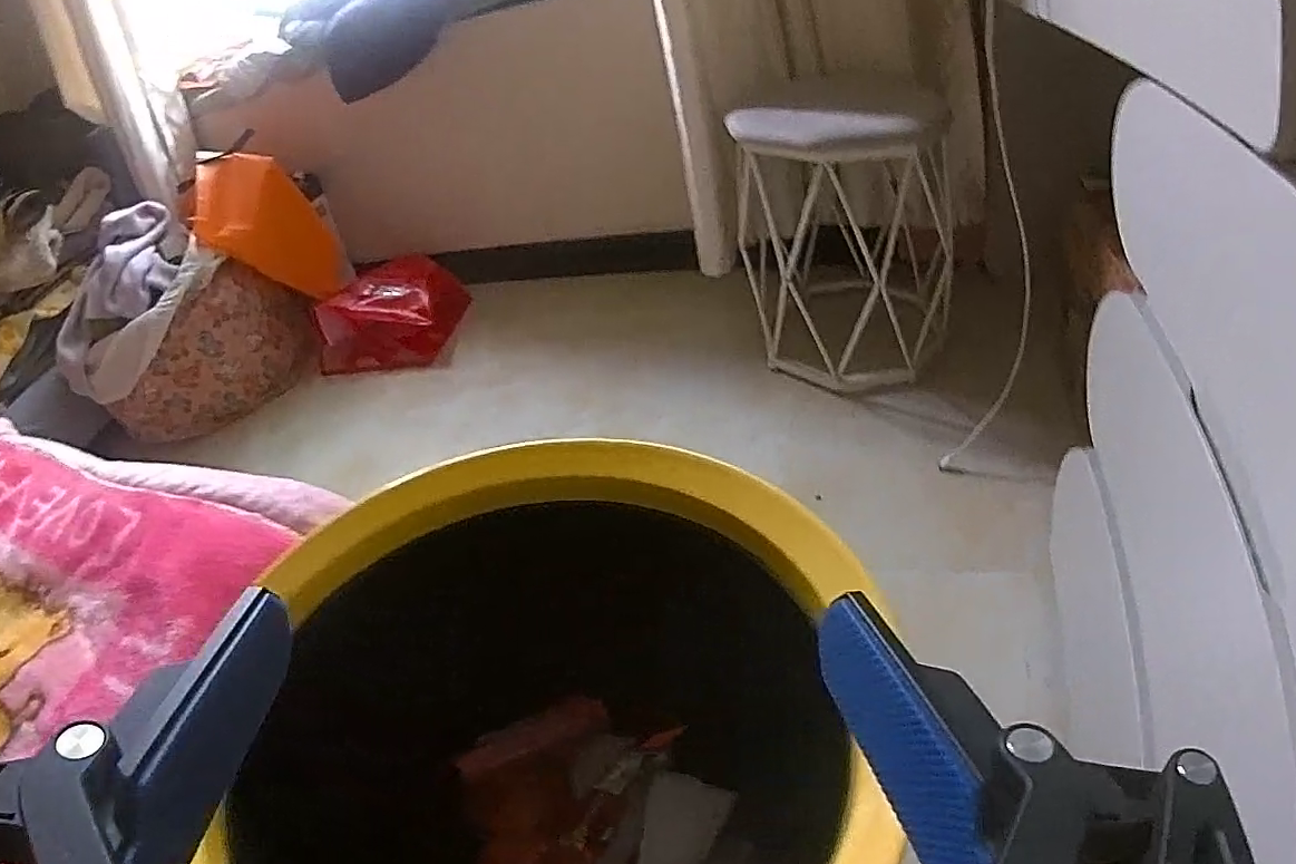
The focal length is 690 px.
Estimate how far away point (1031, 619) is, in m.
0.646
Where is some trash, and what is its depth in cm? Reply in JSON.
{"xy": [595, 818], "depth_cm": 32.6}
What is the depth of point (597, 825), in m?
0.324
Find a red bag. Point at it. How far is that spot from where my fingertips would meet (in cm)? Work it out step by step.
Where the fingertips would meet: pixel (562, 601), depth ≈ 12.9 cm
Red bag: pixel (395, 311), depth ≈ 148.3 cm
Ahead = object depth − fingertip depth = 148.3 − 12.9 = 135.4 cm
Right of the fingertips ≈ -36.0 cm
Down from the fingertips ≈ -26.1 cm
Distance = √(ahead² + right² + down²) = √(135.4² + (-36.0)² + (-26.1)²) = 142.5 cm
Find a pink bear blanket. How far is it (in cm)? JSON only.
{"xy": [5, 573], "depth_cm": 37.7}
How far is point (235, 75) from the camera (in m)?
1.508
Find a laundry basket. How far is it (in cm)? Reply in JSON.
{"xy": [205, 361], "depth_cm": 140.2}
